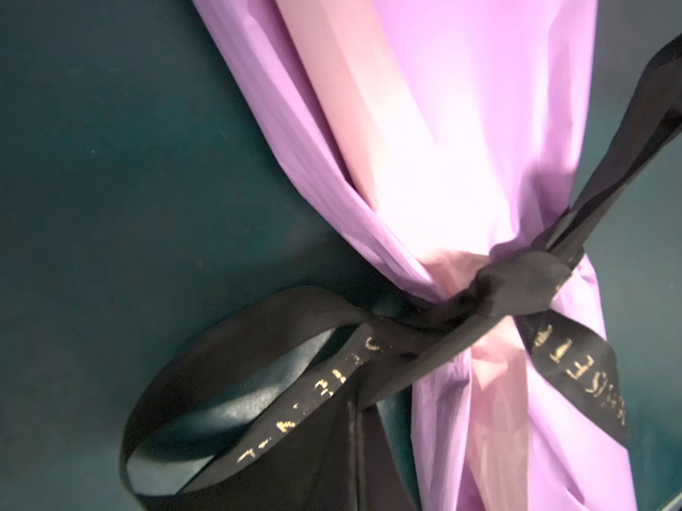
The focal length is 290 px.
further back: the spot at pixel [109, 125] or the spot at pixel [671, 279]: the spot at pixel [671, 279]
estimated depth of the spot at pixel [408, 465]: 0.150 metres
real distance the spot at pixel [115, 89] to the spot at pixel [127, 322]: 0.079 metres
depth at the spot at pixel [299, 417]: 0.119 metres
